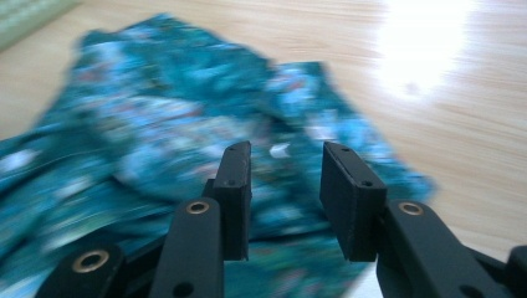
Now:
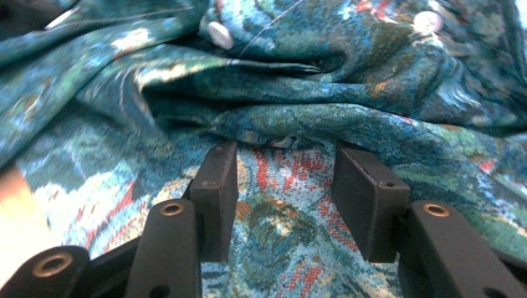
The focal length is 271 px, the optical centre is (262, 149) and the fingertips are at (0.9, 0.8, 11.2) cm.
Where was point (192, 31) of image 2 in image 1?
[112, 174]
